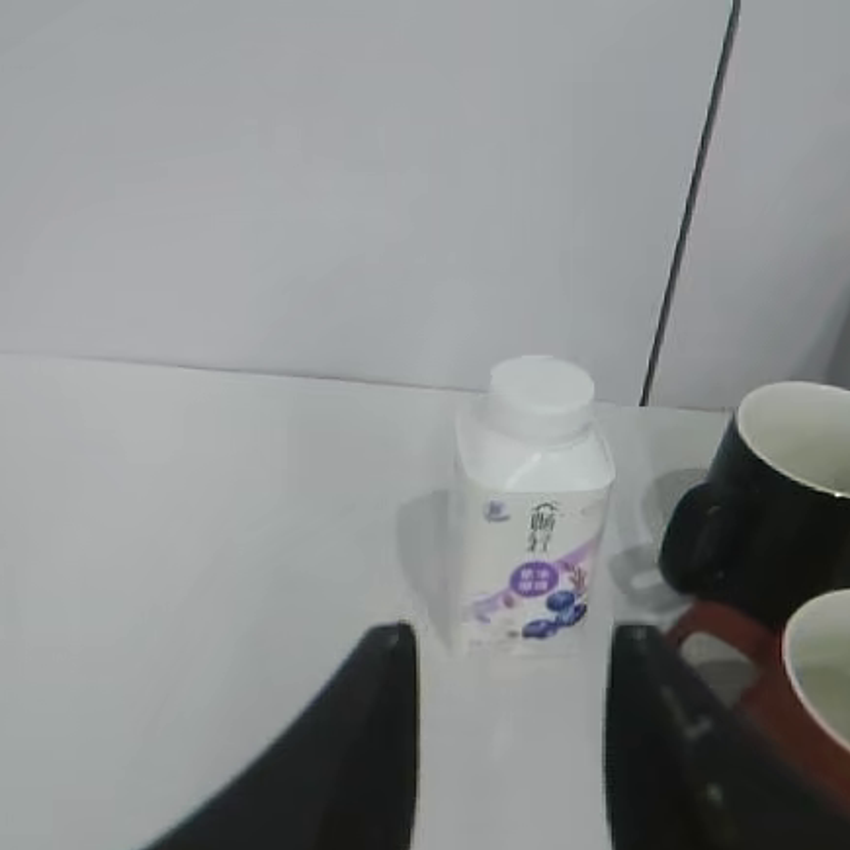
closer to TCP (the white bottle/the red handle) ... white bottle
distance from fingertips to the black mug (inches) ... 11.4
